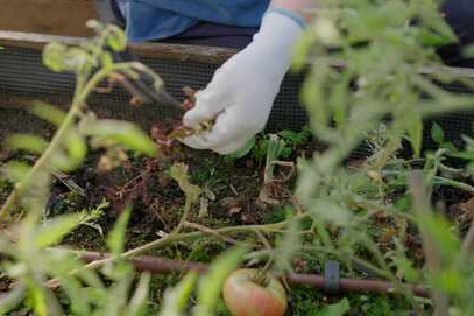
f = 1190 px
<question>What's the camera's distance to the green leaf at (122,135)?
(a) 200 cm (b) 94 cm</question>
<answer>(b)</answer>
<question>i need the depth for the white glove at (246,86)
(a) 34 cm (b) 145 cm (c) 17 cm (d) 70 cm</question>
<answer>(b)</answer>
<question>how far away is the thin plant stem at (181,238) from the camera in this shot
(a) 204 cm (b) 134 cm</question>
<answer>(b)</answer>
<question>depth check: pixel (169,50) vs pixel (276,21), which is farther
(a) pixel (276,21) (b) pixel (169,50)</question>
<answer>(b)</answer>
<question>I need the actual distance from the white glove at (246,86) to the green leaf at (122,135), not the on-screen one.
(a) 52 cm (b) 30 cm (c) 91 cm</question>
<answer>(a)</answer>
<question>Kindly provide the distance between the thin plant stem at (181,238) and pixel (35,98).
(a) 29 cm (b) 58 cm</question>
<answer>(b)</answer>
